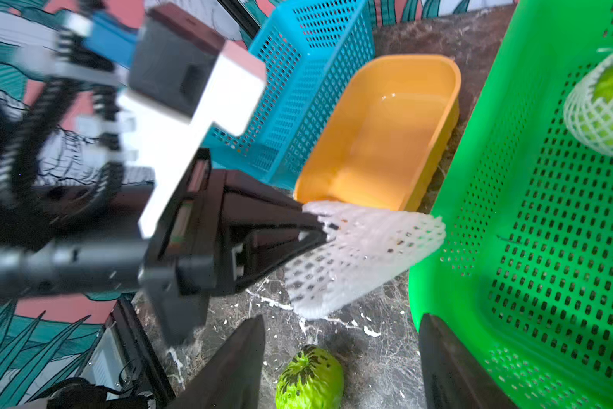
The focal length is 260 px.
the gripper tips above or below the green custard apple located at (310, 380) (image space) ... above
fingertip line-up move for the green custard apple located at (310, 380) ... 27 mm to the left, 186 mm down
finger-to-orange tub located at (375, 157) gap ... 309 mm
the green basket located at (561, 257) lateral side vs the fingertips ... right
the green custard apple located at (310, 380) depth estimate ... 254 mm
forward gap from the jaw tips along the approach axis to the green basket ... 120 mm
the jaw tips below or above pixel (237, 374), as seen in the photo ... above
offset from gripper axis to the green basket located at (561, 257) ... 200 mm to the right, 73 mm down
